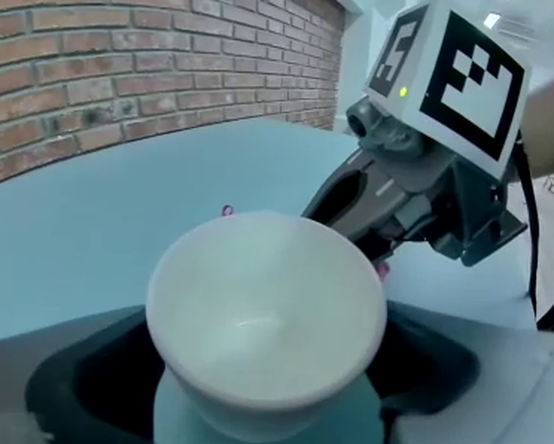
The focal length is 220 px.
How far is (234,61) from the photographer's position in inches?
24.90

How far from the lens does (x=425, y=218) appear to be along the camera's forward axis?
0.116 m

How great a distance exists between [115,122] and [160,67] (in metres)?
0.190

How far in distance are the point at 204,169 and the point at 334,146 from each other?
1.101 feet

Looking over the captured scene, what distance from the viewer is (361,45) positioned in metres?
1.109

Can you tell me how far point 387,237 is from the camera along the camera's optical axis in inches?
4.70

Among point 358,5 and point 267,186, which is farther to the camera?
point 358,5

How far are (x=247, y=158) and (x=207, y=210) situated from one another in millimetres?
199

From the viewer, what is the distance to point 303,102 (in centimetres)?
106.9

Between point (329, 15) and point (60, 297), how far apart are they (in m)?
1.535

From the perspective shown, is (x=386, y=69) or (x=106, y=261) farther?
(x=106, y=261)

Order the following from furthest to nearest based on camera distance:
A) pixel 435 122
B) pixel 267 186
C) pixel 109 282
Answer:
1. pixel 267 186
2. pixel 109 282
3. pixel 435 122

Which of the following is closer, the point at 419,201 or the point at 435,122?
the point at 435,122

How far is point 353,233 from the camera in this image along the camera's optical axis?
0.121 meters

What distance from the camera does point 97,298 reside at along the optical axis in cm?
15.1

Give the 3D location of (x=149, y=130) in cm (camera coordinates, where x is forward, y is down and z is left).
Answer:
(51.7, -24.4, 34.4)

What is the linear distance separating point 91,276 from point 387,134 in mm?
257

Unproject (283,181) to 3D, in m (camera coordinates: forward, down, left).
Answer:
(0.356, -0.065, -0.011)

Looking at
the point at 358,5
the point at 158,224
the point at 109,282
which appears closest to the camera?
the point at 109,282

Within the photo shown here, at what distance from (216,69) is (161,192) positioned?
0.532 metres

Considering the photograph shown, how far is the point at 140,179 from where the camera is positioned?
0.328m

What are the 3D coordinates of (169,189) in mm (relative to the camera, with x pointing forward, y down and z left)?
(307, -45, 160)

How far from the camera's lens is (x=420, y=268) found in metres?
0.211
